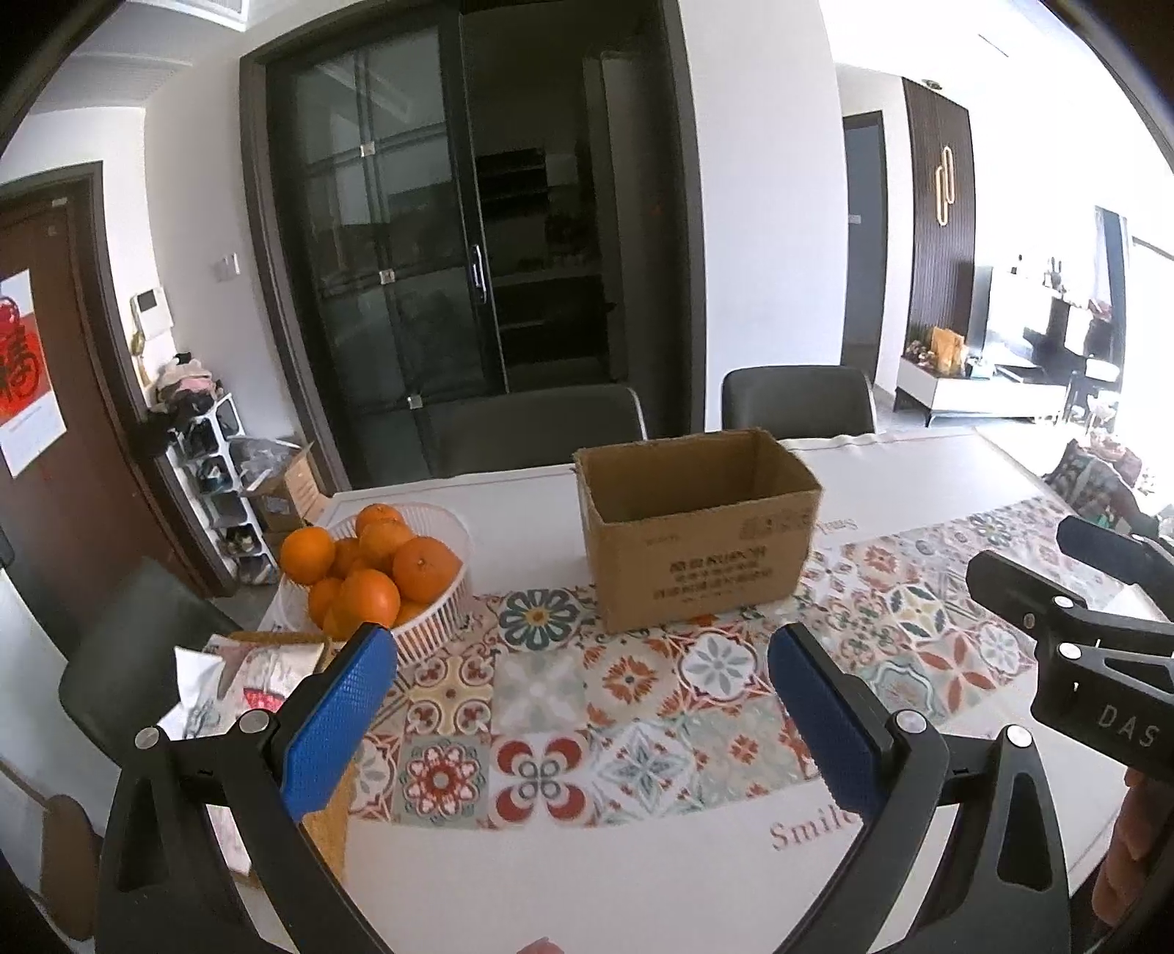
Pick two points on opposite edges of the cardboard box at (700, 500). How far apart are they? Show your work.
True size ≈ 20.4 cm
Edge pixels: (690, 435), (719, 611)
Size in pixels = √((719 − 690)² + (611 − 435)²) = 178 px
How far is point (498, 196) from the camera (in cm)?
140.4
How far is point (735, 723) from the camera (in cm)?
36.7
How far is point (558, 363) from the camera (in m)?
2.689
